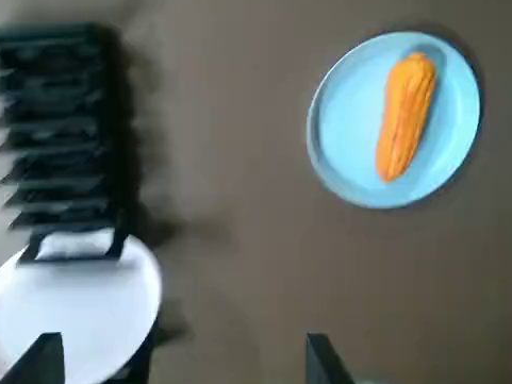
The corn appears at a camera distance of 41.2 centimetres.
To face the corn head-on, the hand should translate 20.5 centimetres right and 10.2 centimetres up.
